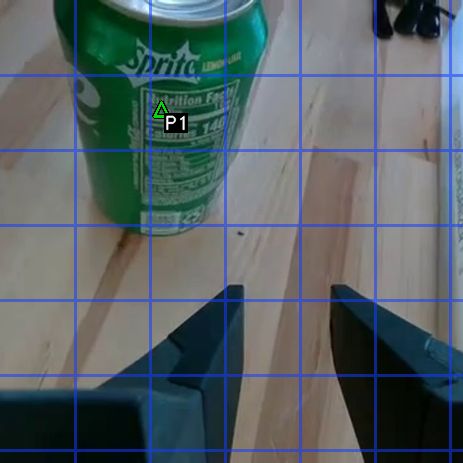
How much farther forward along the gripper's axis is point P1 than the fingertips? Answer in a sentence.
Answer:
The along-axis distance from the fingertips to point P1 works out to 0.033m.
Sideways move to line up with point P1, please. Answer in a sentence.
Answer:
Lining my fingers up with point P1 takes a sideways move of 0.037m left.
